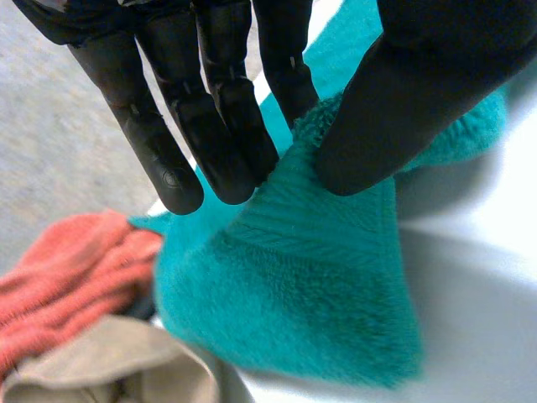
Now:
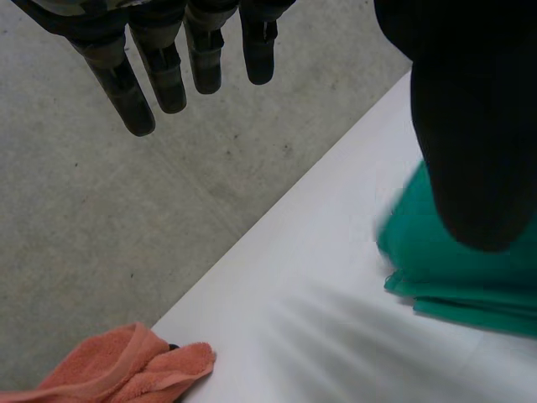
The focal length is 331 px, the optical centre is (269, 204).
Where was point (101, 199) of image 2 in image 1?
[42, 97]
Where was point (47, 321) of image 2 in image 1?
[10, 239]
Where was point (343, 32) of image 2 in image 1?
out of view
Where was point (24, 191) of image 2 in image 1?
out of view
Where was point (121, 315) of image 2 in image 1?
hidden
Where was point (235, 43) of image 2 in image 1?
out of view
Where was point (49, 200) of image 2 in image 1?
out of view
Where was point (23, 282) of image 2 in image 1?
out of view
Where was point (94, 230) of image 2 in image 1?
[41, 134]
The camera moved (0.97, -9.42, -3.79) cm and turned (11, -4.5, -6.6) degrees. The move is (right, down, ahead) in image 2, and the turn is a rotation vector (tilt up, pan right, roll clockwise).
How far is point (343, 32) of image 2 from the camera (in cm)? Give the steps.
Same point in image 1: out of view, so can't triangulate
Depth ≈ 81.3 cm
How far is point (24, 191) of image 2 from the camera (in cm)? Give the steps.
Same point in image 1: out of view, so can't triangulate
Depth ≈ 56.3 cm
